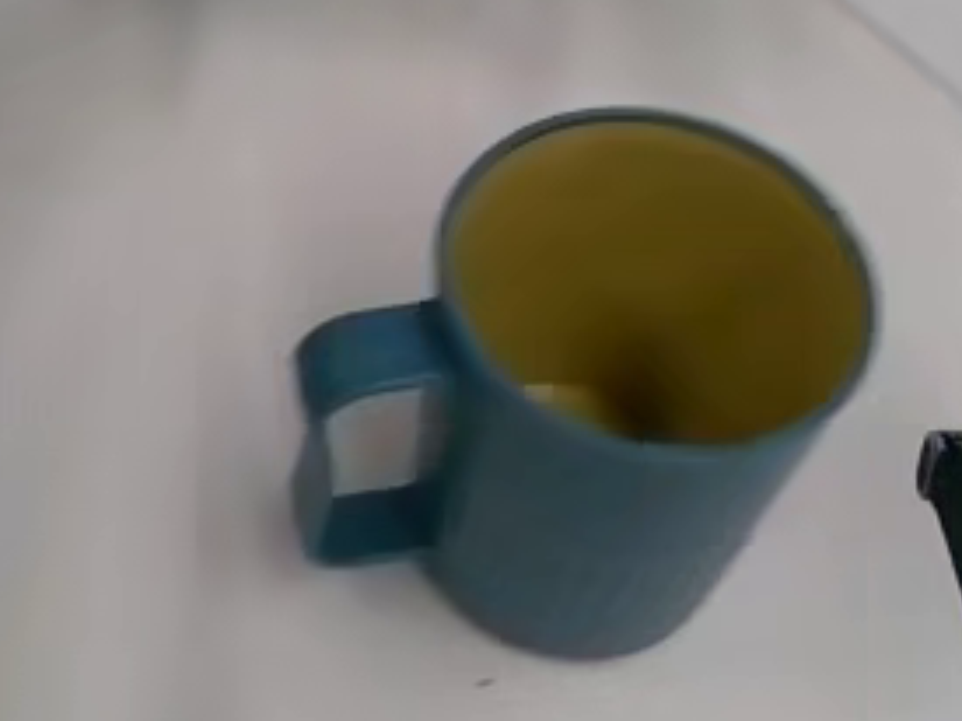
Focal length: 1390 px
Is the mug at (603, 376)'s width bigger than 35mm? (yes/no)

Yes.

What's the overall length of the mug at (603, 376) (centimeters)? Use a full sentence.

The actual length of the mug at (603, 376) is close to 11.0cm.

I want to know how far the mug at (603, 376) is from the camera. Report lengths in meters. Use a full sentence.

The mug at (603, 376) sits 0.308m from the camera.

